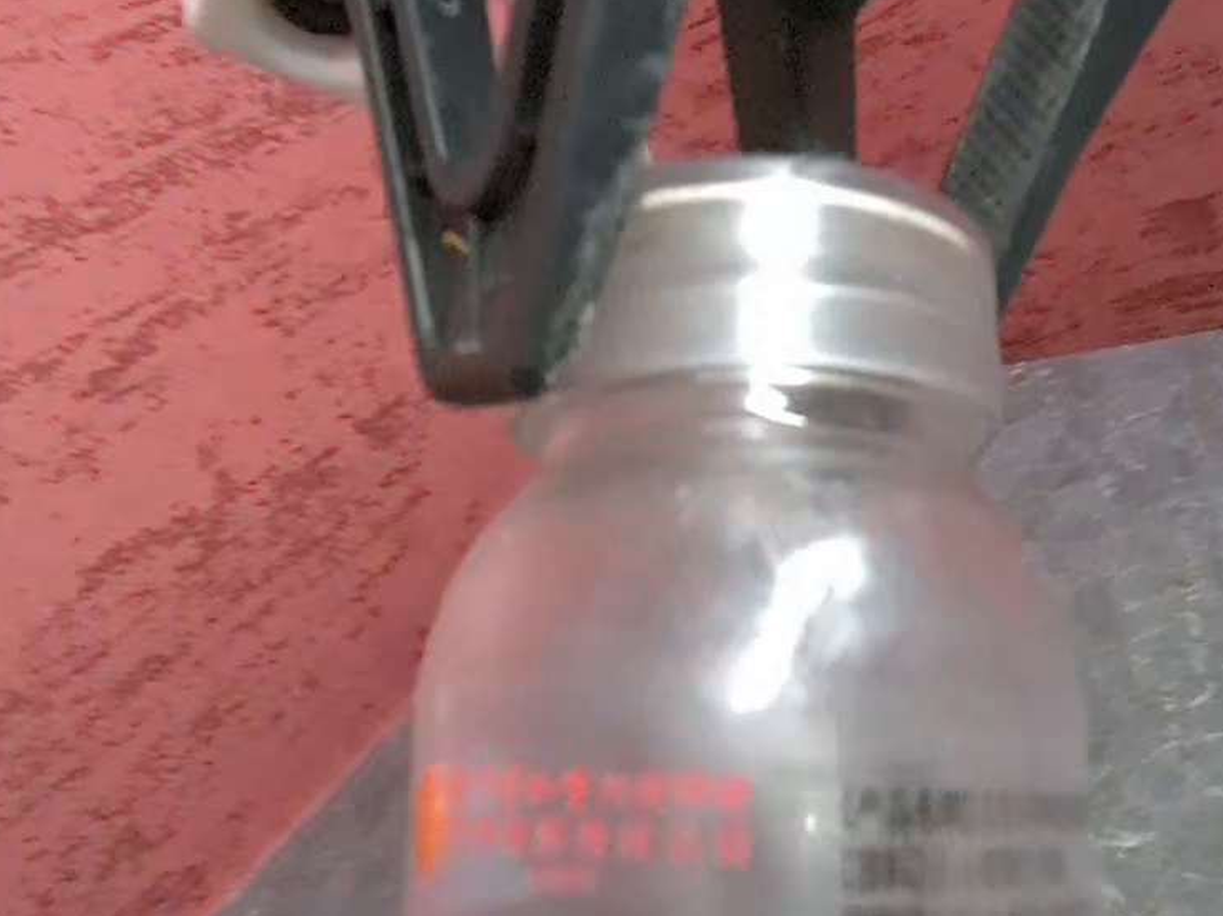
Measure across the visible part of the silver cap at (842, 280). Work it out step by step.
Physical size ≈ 2.8 cm
Edge pixels: (609, 265), (995, 291)
Size in pixels = sqrt((995 - 609)^2 + (291 - 265)^2) = 387 px
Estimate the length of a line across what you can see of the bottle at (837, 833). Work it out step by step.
Physical size ≈ 4.3 cm
Edge pixels: (414, 833), (1087, 833)
Size in pixels = 1087 - 414 = 673 px
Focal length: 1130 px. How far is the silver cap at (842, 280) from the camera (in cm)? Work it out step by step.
Depth = focal length * physical size / size in pixels = 1130 * 2.8 / 387 = 8.2 cm
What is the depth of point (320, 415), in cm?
57.2
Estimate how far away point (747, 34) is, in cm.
13.3
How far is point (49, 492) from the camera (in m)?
0.467
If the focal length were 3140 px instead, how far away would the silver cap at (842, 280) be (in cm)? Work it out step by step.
Depth = focal length * physical size / size in pixels = 3140 * 2.8 / 387 = 22.7 cm
